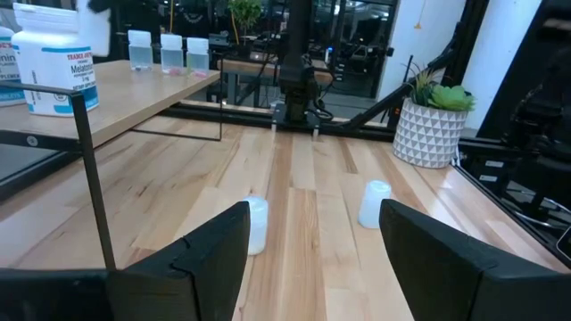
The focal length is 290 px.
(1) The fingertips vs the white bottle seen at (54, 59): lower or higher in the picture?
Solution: lower
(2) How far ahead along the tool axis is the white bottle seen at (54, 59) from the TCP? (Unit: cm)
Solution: 14.4 cm
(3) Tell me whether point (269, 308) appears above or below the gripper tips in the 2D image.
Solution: below
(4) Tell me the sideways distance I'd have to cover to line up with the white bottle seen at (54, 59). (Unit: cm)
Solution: 19.6 cm left
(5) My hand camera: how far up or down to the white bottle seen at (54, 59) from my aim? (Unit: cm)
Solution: 5.6 cm up
